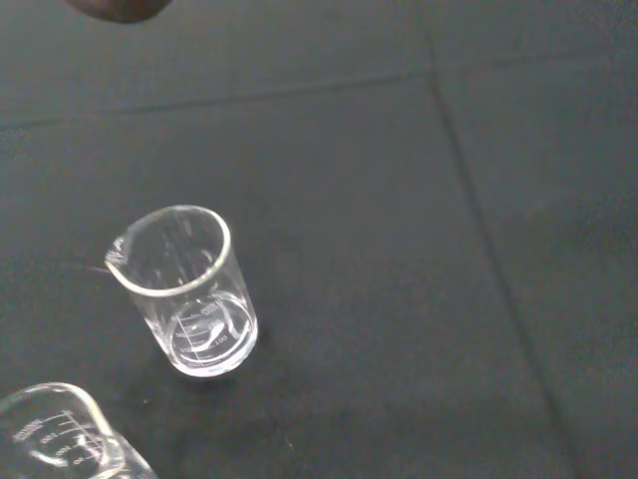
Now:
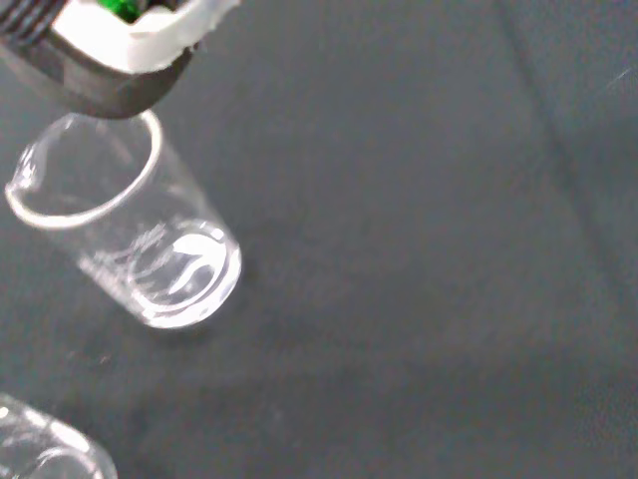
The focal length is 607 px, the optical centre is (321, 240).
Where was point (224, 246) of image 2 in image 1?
[248, 316]
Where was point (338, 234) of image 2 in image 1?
[334, 309]
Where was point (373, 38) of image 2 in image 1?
[356, 158]
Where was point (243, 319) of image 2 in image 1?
[261, 372]
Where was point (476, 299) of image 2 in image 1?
[438, 363]
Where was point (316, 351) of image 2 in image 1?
[320, 398]
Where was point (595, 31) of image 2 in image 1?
[522, 169]
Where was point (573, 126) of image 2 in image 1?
[506, 239]
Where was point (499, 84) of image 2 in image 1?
[453, 203]
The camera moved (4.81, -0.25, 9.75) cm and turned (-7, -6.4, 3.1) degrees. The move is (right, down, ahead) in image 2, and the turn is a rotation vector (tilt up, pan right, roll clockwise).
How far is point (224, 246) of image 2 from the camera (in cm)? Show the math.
In image 1: (248, 316)
Lens distortion: small
Corrected for the turn = (248, 316) rotated by (7, 6.4, -3.1) degrees = (319, 243)
Parallax in x = 319 − 224 = 95 px
Pixels from centre = 319 − 321 = -2 px
Depth = (focal length × move right − pixels from centre × move ahead) ÷ parallax = (607 × 4.81 − (-2) × 9.75) ÷ 95 = (2919.67 − (-19.5)) ÷ 95 = 2939.17 ÷ 95 = 30.9 cm
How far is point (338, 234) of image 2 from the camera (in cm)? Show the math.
In image 1: (334, 309)
Lens distortion: small
Corrected for the turn = (334, 309) rotated by (7, 6.4, -3.1) degrees = (404, 232)
Parallax in x = 404 − 338 = 66 px
Pixels from centre = 404 − 321 = 83 px
Depth = (focal length × move right − pixels from centre × move ahead) ÷ parallax = (607 × 4.81 − 83 × 9.75) ÷ 66 = (2919.67 − 809.25) ÷ 66 = 2110.42 ÷ 66 = 32.0 cm
